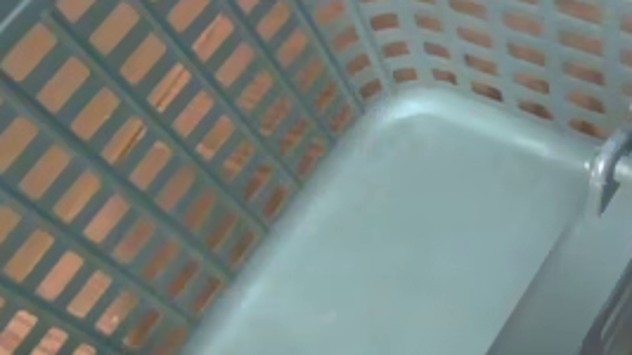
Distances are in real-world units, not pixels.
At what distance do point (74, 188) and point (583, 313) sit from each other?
29.3 centimetres

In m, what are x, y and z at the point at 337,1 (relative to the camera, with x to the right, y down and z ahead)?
(0.013, -0.103, 0.454)

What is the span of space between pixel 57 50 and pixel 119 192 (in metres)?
0.08

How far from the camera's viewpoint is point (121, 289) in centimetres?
42.5

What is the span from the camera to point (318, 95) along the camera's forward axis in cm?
48.1

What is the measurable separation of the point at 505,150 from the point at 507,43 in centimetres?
7.6

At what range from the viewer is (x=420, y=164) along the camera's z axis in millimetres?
484

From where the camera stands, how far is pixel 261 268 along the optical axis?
48.3 centimetres

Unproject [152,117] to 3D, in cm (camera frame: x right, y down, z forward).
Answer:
(-8.2, -3.0, 40.3)

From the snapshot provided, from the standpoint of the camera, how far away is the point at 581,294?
15.9cm

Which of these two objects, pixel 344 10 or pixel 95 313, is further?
pixel 344 10

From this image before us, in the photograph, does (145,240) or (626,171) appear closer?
(626,171)

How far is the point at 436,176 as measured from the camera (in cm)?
47.6

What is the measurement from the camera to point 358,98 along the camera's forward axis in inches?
19.85

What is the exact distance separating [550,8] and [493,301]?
0.16 m

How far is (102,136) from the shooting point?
38.9 centimetres

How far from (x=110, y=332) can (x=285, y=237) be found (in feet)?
0.39

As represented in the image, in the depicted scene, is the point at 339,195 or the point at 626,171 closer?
the point at 626,171

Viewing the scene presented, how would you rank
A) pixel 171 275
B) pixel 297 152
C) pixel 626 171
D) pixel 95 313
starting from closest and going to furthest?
pixel 626 171 → pixel 95 313 → pixel 171 275 → pixel 297 152

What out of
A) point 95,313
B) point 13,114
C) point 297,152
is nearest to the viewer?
point 13,114

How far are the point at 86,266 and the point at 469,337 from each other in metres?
0.20

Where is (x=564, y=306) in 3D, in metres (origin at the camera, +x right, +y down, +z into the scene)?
(0.053, 0.027, 0.159)

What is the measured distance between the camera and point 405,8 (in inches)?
17.66
